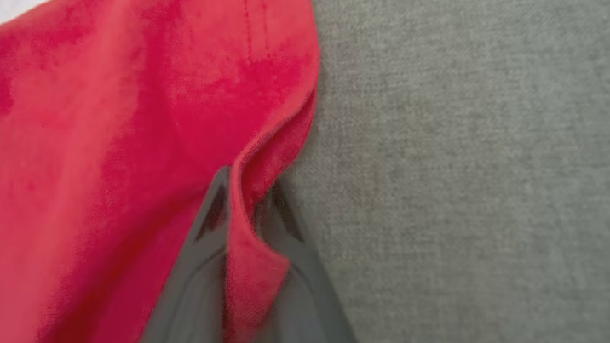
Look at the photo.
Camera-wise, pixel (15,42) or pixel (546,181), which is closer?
pixel (546,181)
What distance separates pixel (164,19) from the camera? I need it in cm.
11 cm
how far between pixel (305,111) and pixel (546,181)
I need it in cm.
5 cm
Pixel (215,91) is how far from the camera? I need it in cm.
10 cm
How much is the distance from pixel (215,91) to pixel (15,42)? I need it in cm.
7 cm
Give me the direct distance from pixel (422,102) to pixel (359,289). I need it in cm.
4 cm
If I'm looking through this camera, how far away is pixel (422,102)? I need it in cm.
10 cm
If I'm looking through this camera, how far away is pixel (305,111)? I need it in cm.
10 cm
